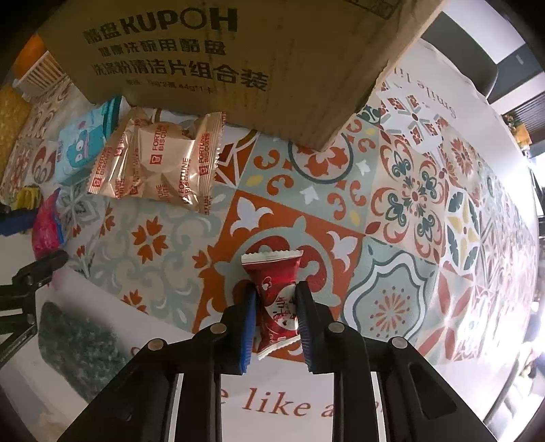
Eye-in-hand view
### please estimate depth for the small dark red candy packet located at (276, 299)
Close to 0.111 m.

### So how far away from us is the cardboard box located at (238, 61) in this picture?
That's 0.071 m.

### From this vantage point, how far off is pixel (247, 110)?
It's about 0.111 m away.

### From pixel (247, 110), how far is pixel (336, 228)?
My estimate is 0.096 m.

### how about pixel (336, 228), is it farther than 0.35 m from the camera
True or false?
false

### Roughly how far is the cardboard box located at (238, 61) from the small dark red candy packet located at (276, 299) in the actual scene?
Approximately 0.123 m.

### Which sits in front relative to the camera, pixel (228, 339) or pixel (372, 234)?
Pixel (228, 339) is closest.

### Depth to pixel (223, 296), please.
Close to 0.126 m.

